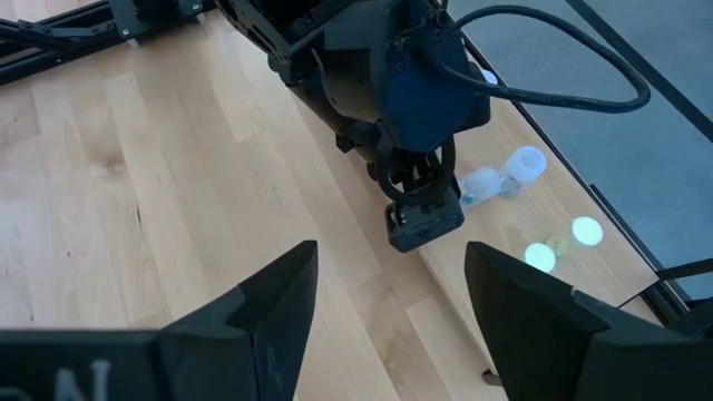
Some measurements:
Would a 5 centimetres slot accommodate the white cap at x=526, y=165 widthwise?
Yes.
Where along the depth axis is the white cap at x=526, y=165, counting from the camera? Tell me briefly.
The white cap at x=526, y=165 is at a depth of 34.7 centimetres.
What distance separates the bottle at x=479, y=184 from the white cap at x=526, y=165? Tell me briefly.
The distance separating the bottle at x=479, y=184 and the white cap at x=526, y=165 is roughly 5.0 centimetres.
